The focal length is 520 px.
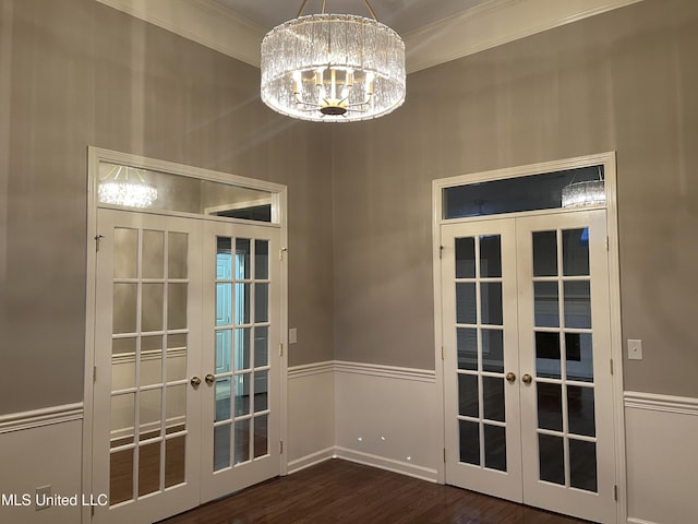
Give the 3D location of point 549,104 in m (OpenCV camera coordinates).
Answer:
(1.40, -1.10, 3.63)

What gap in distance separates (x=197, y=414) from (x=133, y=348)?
0.69 metres

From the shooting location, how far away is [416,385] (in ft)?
13.7

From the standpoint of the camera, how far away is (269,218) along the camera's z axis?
169 inches

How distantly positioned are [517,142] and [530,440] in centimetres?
211

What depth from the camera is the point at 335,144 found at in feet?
15.9

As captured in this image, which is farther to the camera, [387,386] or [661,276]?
[387,386]

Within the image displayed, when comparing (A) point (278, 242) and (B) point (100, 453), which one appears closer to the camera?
(B) point (100, 453)

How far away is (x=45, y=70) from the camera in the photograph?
2.97 meters

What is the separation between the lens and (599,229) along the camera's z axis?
11.1 feet

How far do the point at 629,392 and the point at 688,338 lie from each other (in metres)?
0.48

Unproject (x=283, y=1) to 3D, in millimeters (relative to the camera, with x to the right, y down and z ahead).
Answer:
(-481, -1896, 3777)

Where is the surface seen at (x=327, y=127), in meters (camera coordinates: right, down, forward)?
(-0.20, -1.26, 4.84)

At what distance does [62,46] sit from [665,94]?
3639mm

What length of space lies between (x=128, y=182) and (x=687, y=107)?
3.50 metres

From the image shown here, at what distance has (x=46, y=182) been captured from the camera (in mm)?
2945

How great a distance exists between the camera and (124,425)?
10.7 ft

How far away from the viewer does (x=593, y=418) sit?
11.1 ft

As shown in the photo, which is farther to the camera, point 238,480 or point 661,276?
point 238,480

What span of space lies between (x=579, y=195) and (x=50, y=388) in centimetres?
348

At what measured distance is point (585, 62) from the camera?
137 inches
